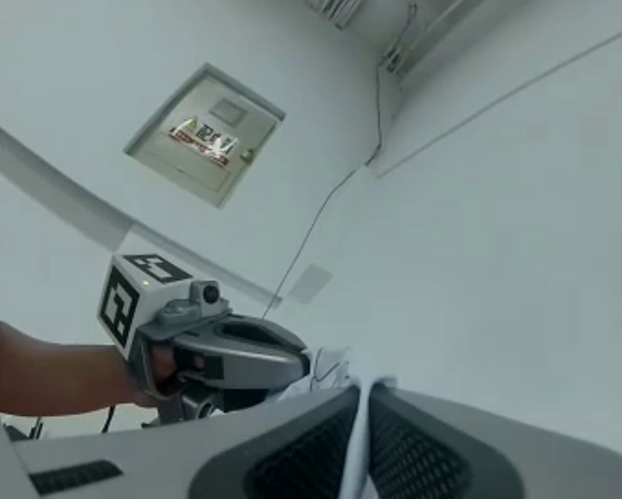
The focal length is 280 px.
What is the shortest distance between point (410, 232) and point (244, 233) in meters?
0.686

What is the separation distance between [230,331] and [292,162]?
3.571 feet

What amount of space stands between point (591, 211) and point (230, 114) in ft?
4.419

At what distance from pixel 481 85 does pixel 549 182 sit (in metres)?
0.585

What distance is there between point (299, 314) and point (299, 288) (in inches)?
4.61

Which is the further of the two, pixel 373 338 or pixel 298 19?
pixel 298 19

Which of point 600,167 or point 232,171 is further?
point 232,171

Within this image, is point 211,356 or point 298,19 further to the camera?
point 298,19

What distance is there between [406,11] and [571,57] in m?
1.193

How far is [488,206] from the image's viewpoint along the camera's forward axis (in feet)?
1.526

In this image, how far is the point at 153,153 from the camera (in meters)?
1.105

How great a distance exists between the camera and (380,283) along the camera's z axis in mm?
704

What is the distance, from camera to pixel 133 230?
3.458 ft

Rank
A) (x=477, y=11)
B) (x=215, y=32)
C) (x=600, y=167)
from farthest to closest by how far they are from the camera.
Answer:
(x=215, y=32), (x=477, y=11), (x=600, y=167)

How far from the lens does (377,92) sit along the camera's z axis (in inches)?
56.45

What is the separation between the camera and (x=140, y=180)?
1046 millimetres

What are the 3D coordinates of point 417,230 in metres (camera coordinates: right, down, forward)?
(0.268, -0.050, 0.671)

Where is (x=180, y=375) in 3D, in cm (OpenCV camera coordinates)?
(-10.9, 10.0, 21.6)

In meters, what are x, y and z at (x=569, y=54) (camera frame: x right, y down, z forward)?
(0.576, -0.479, 0.397)

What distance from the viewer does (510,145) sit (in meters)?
0.482

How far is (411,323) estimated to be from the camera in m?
0.510

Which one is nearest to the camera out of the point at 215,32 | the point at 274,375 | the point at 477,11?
the point at 274,375

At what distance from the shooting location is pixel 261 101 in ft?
4.112
